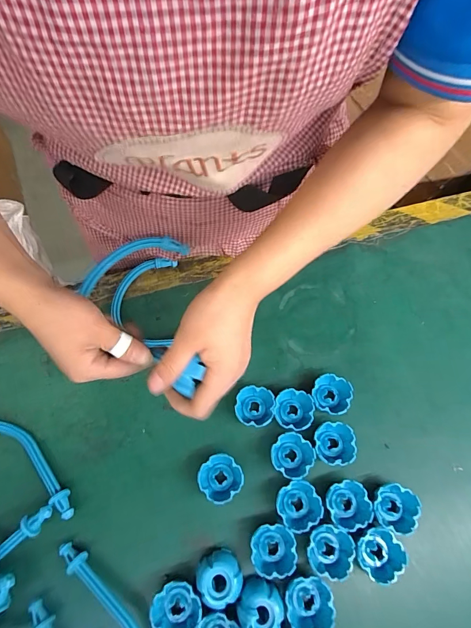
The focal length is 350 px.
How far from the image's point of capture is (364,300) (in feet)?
1.691

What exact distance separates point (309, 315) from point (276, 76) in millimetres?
365

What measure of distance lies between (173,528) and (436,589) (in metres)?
0.301

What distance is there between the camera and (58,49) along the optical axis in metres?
0.159

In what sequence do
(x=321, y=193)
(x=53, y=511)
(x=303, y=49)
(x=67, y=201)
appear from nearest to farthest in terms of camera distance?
1. (x=303, y=49)
2. (x=321, y=193)
3. (x=53, y=511)
4. (x=67, y=201)

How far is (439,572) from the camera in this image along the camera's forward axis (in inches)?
15.44

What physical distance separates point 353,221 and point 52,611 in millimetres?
481

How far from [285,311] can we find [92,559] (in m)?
0.377

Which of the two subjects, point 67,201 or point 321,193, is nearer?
point 321,193

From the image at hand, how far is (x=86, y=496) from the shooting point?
0.405m

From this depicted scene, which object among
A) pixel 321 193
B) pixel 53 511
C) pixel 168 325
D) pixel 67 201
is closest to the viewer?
pixel 321 193

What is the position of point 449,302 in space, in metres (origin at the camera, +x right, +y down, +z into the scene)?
(0.322, -0.017, 0.523)

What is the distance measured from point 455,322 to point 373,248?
0.161 meters

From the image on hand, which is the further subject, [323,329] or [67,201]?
[323,329]

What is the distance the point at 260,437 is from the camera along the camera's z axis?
1.433 ft

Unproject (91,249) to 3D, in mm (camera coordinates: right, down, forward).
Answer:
(-214, -96, 519)

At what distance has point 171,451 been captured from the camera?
0.433m

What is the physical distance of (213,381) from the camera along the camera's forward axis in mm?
288

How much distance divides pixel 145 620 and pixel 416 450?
0.359m

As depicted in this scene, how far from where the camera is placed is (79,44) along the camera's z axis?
0.157 meters

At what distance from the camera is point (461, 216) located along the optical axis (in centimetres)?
58.3

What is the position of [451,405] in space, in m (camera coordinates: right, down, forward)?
(0.289, 0.123, 0.467)

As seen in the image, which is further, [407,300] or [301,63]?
[407,300]
